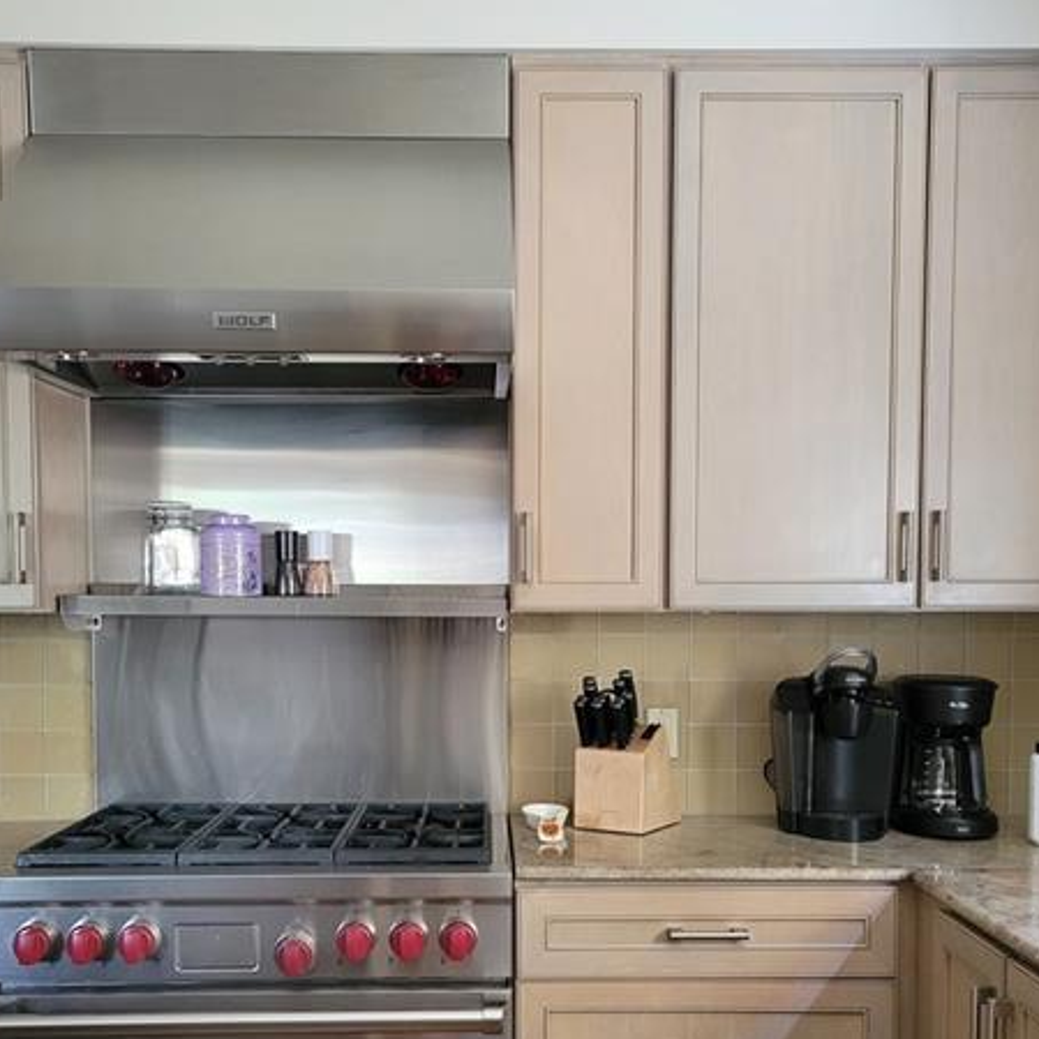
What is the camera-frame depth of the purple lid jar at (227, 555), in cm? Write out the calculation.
Opposite edges: (229, 513), (229, 597)
Actual span parallel to the image plane ≈ 17.3 cm
Apparent span = 597 − 513 = 84 px
Focal length ≈ 1260 px
Depth = focal length × actual span ÷ apparent span = 1260 × 17.3 ÷ 84 = 259.5 cm
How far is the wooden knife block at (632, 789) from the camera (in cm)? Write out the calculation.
Opposite edges: (644, 732), (643, 836)
Actual span parallel to the image plane ≈ 21.2 cm
Apparent span = √((644 − 643)² + (836 − 732)²) = 104 px
Depth = focal length × actual span ÷ apparent span = 1260 × 21.2 ÷ 104 = 256.8 cm
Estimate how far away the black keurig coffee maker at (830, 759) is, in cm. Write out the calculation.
Opposite edges: (847, 650), (847, 843)
Actual span parallel to the image plane ≈ 38.2 cm
Apparent span = 843 − 650 = 193 px
Depth = focal length × actual span ÷ apparent span = 1260 × 38.2 ÷ 193 = 249.4 cm
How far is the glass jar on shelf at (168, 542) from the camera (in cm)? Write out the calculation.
Opposite edges: (172, 502), (171, 592)
Actual span parallel to the image plane ≈ 19.4 cm
Apparent span = √((172 − 171)² + (592 − 502)²) = 90 px
Depth = focal length × actual span ÷ apparent span = 1260 × 19.4 ÷ 90 = 271.6 cm
